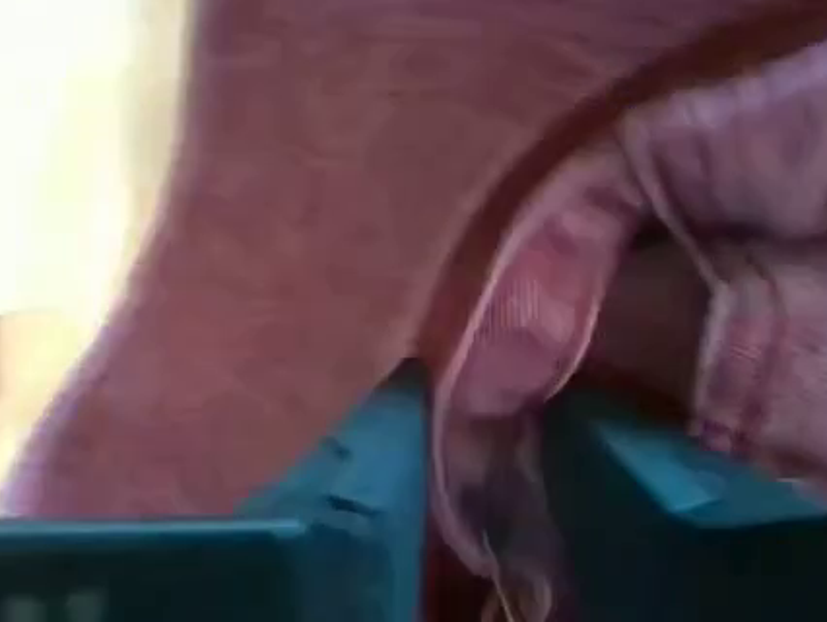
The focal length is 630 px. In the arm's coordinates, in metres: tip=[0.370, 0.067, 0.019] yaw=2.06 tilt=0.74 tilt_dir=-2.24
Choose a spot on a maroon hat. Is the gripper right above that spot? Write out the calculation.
Maroon hat: pixel (515, 380)
Where the gripper would land: (492, 383)
Gap right in the image ≈ 0.006 m
Gap up in the image ≈ -0.001 m
Image right, in the arm's axes = (cos(yaw), sin(yaw)) = (cos(2.06), sin(2.06)) = (-0.470, 0.883)
Image up, in the arm's axes = (-sin(yaw), cos(yaw)) = (-0.883, -0.470)
Move = gap right × image right + gap up × image up = 0.006 × (-0.470, 0.883) + (-0.001) × (-0.883, -0.470) = (-0.002, 0.006) m
New position = tip + move = (0.370, 0.067) + (-0.002, 0.006) = (0.368, 0.073) m
Distance to move = √((-0.002)² + 0.006²) = 0.006 m
Lined up (within 0.02 m)? 0.006 < 0.02, so yes
